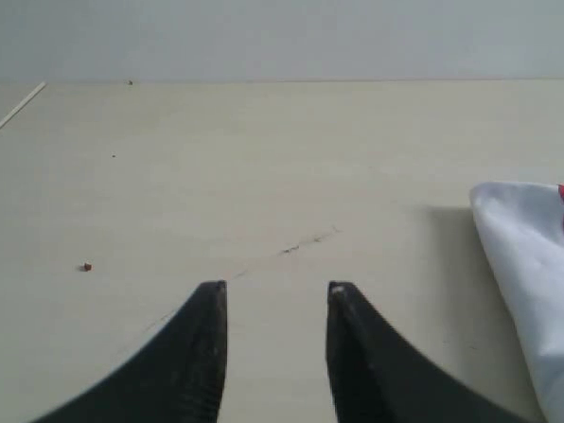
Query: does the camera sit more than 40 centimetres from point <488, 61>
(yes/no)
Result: Yes.
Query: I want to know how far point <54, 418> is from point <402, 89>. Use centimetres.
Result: ~64.0 centimetres
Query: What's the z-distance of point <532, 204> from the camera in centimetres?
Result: Approximately 38.3 centimetres.
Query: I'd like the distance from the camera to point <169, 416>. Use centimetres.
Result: About 7.6 centimetres from the camera.
